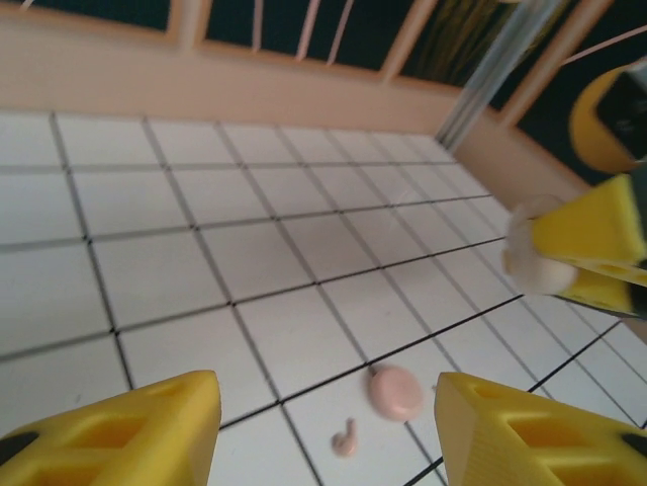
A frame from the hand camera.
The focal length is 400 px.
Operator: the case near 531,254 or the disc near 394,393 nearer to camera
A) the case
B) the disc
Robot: A)
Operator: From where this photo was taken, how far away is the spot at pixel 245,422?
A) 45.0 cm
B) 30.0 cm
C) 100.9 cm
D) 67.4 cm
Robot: B)
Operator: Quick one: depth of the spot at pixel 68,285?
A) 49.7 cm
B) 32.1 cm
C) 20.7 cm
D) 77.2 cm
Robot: B)
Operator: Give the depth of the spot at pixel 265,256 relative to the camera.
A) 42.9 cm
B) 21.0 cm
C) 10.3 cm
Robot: A)
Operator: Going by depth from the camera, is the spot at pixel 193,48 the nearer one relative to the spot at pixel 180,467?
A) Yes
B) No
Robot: B)
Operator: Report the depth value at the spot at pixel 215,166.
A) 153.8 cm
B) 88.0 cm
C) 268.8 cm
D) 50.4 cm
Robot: D)
